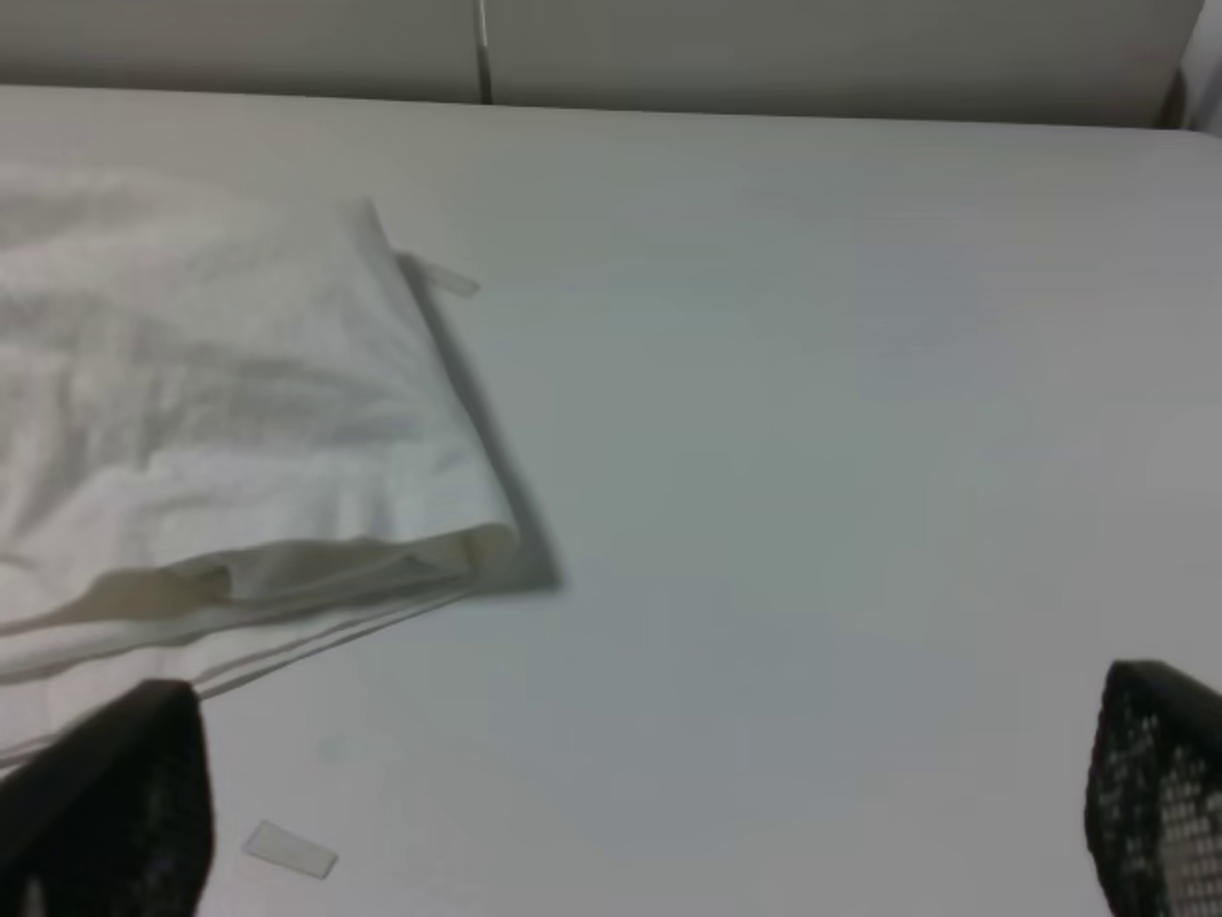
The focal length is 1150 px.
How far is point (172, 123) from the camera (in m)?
0.646
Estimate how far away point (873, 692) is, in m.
0.381
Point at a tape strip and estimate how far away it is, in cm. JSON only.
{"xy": [291, 851], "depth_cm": 34.1}
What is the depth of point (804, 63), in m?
0.669
